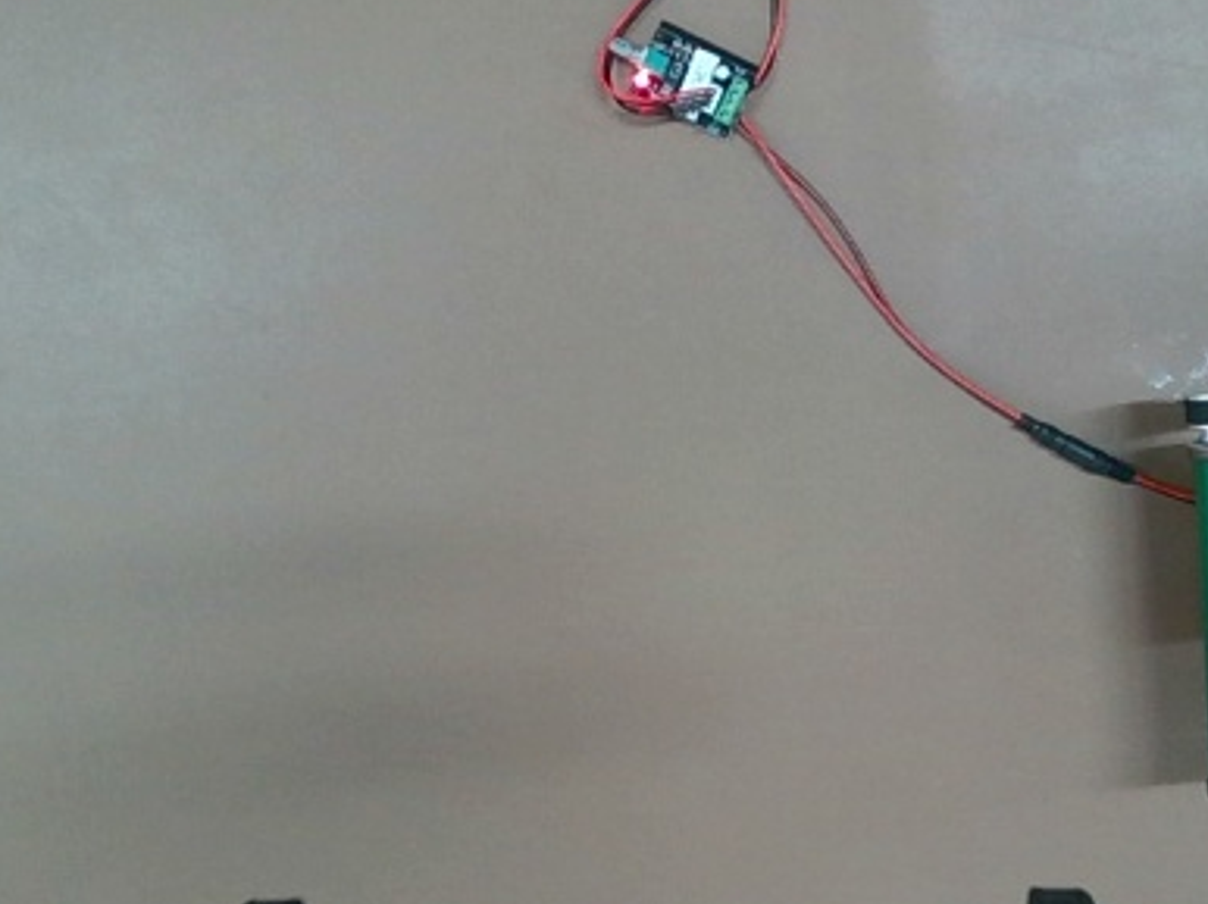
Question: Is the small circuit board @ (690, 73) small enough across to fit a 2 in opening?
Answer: yes

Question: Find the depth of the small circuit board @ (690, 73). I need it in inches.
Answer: 21.2 in

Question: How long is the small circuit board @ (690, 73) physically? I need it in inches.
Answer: 2.1 in

